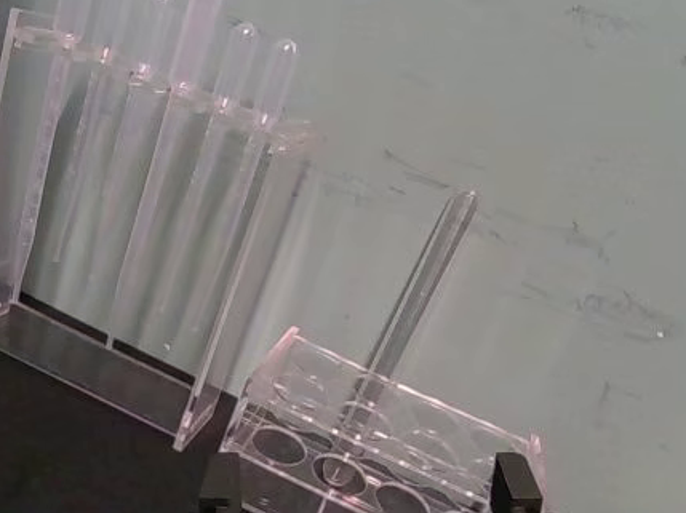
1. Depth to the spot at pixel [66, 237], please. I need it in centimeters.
Seen from the camera, the spot at pixel [66, 237] lies at a depth of 40.9 cm.
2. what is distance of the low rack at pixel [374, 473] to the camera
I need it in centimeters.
Seen from the camera, the low rack at pixel [374, 473] lies at a depth of 36.1 cm.
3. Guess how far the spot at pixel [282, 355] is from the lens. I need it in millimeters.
The spot at pixel [282, 355] is at a depth of 355 mm.
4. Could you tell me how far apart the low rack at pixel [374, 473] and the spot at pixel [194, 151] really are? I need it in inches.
From the low rack at pixel [374, 473] to the spot at pixel [194, 151] it is 8.5 in.
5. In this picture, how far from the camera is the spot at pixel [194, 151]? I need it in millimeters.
Measured from the camera, the spot at pixel [194, 151] is 373 mm away.
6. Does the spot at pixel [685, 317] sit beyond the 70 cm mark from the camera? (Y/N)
N
